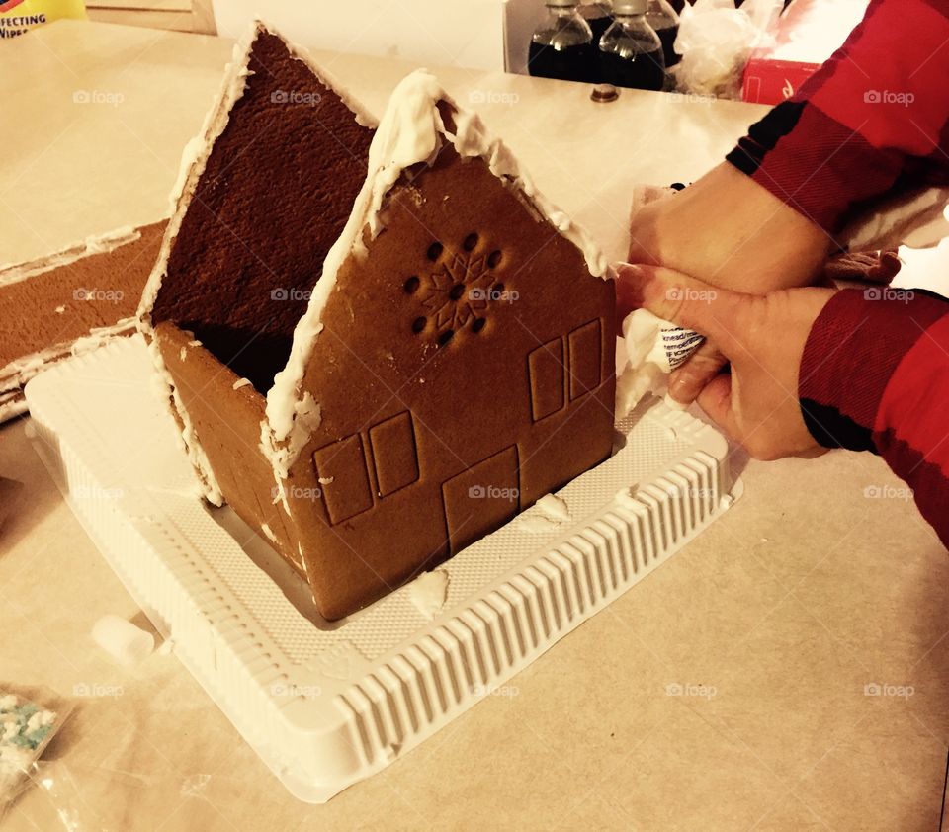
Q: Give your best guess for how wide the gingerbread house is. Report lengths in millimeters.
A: Approx. 161 mm.
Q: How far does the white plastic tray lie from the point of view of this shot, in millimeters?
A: Approx. 529 mm.
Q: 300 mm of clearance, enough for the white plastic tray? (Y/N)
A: Y.
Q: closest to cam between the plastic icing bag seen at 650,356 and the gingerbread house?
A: The gingerbread house.
